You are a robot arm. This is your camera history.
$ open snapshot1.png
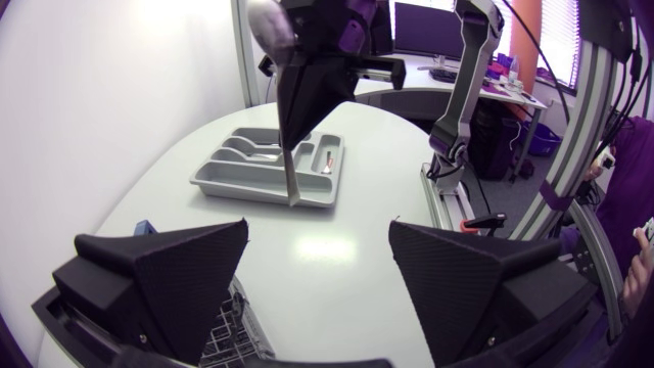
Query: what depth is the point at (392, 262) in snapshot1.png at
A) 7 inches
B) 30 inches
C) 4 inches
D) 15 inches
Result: D) 15 inches
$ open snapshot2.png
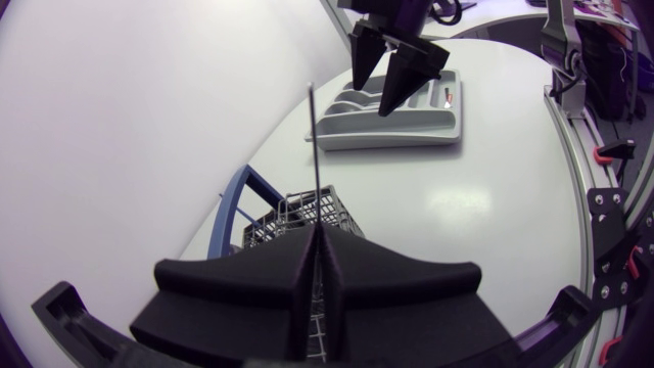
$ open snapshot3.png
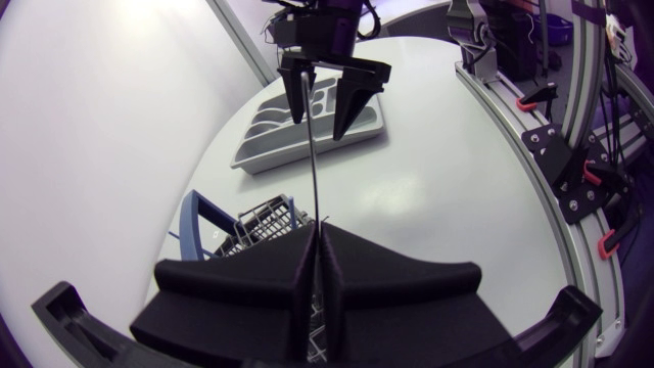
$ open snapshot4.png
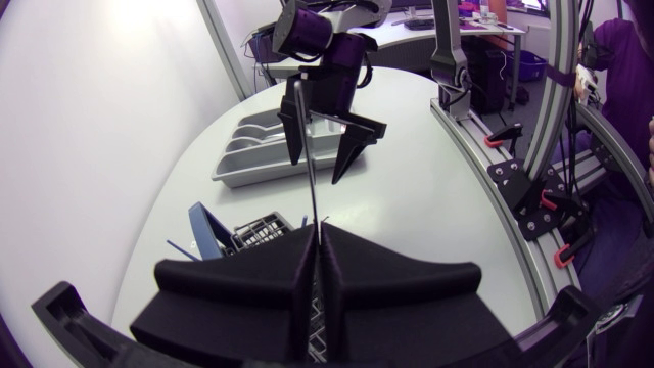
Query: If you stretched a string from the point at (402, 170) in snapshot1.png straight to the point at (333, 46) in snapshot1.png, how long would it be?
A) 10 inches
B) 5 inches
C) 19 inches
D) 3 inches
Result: C) 19 inches
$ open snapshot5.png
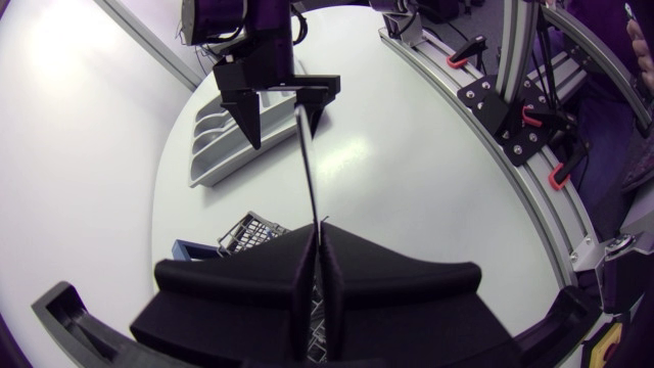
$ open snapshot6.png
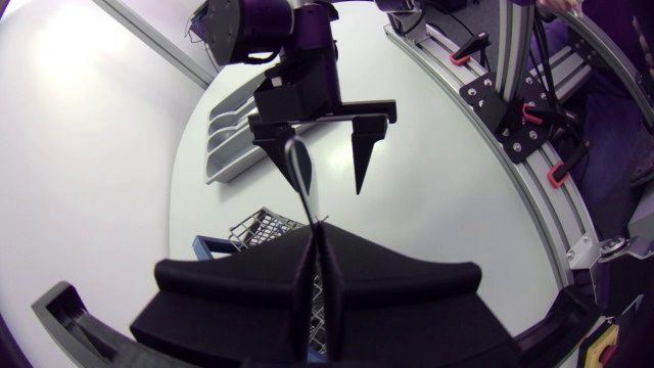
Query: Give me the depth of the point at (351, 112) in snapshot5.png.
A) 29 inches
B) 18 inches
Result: B) 18 inches
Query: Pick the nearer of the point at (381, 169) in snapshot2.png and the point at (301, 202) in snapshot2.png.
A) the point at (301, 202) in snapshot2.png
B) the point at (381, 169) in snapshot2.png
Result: A) the point at (301, 202) in snapshot2.png
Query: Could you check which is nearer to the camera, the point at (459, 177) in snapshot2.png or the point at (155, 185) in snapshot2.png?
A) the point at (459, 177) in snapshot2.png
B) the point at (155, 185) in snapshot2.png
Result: A) the point at (459, 177) in snapshot2.png
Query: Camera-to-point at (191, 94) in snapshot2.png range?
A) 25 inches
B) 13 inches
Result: A) 25 inches
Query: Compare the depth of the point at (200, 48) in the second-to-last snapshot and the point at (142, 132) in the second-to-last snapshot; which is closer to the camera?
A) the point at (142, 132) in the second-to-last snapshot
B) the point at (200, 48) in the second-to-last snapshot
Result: A) the point at (142, 132) in the second-to-last snapshot
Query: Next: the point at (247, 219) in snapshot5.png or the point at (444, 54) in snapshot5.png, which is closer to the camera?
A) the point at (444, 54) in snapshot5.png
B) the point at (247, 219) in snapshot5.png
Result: B) the point at (247, 219) in snapshot5.png
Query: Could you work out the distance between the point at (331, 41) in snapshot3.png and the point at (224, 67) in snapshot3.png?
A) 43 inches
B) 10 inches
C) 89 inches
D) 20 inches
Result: A) 43 inches
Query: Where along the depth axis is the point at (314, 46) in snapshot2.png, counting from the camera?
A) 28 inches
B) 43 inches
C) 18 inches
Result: B) 43 inches
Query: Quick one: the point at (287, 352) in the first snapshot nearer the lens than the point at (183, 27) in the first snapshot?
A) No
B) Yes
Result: B) Yes
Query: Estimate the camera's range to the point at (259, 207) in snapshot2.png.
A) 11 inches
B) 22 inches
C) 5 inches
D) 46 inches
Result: B) 22 inches
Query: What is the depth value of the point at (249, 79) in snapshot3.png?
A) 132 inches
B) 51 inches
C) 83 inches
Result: B) 51 inches
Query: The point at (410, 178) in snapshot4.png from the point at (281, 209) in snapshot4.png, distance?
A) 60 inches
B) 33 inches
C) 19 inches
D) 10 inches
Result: D) 10 inches
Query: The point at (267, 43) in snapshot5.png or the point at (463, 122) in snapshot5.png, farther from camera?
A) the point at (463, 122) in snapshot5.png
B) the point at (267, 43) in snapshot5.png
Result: A) the point at (463, 122) in snapshot5.png
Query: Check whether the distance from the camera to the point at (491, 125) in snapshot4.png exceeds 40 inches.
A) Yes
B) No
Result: A) Yes
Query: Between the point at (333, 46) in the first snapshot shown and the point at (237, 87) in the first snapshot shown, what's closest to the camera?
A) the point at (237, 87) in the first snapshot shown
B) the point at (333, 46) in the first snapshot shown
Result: B) the point at (333, 46) in the first snapshot shown
